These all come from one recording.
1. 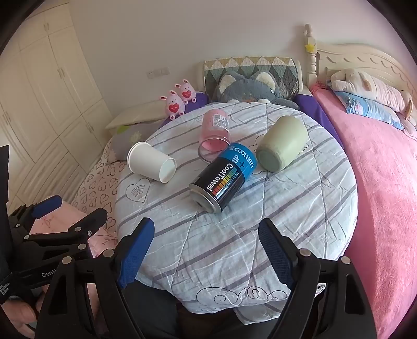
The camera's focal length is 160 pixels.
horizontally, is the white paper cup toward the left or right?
Left.
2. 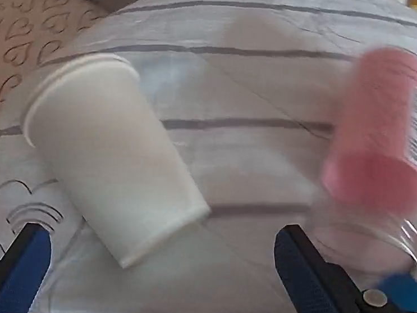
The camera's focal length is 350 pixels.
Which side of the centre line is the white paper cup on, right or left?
Left.
